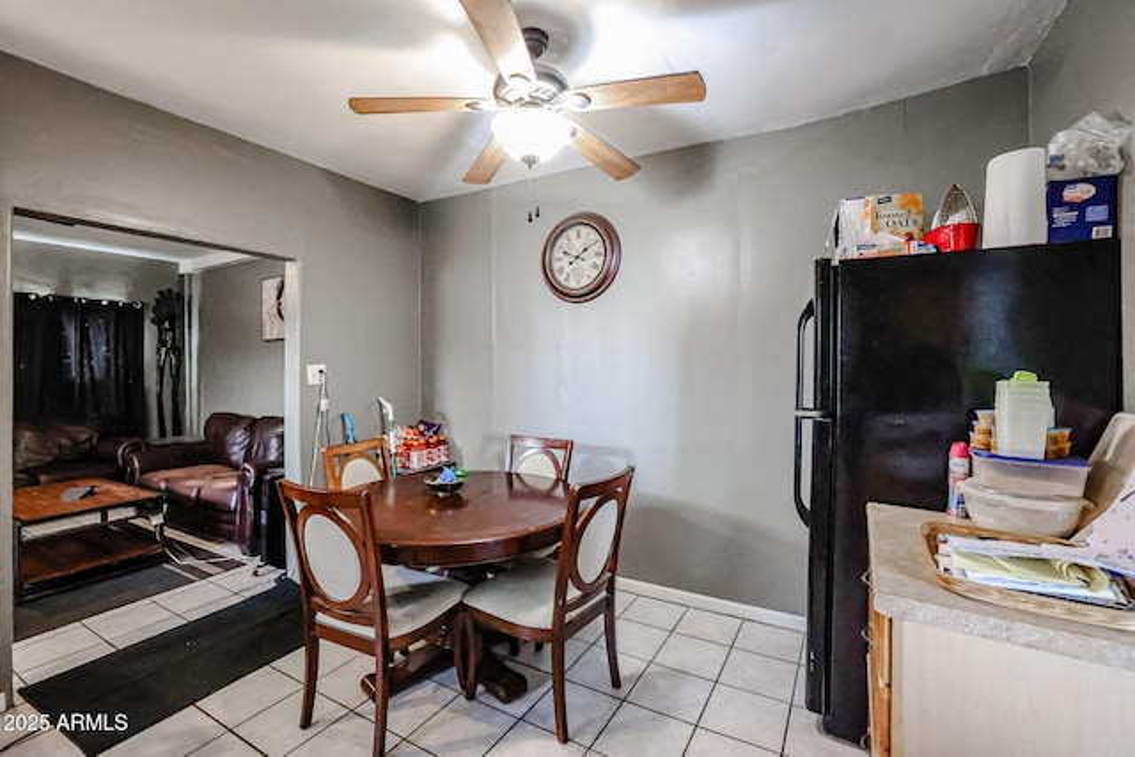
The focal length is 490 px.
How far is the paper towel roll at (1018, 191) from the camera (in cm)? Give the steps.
Edges: (1014, 150), (1014, 246)
True size ≈ 28.0 cm
Size in pixels = 246 - 150 = 96 px
Distance = focal length * true size / size in pixels = 490 * 28.0 / 96 = 142.9 cm
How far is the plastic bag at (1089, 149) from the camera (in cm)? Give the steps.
Edges: (1046, 145), (1128, 145)
True size ≈ 22.5 cm
Size in pixels = 1128 - 1046 = 82 px
Distance = focal length * true size / size in pixels = 490 * 22.5 / 82 = 134.5 cm
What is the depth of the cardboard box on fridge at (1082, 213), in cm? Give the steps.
Edges: (1046, 208), (1117, 208)
True size ≈ 19.7 cm
Size in pixels = 1117 - 1046 = 71 px
Distance = focal length * true size / size in pixels = 490 * 19.7 / 71 = 136.0 cm
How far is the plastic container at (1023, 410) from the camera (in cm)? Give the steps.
Edges: (1023, 370), (1023, 458)
True size ≈ 22.3 cm
Size in pixels = 458 - 370 = 88 px
Distance = focal length * true size / size in pixels = 490 * 22.3 / 88 = 124.2 cm
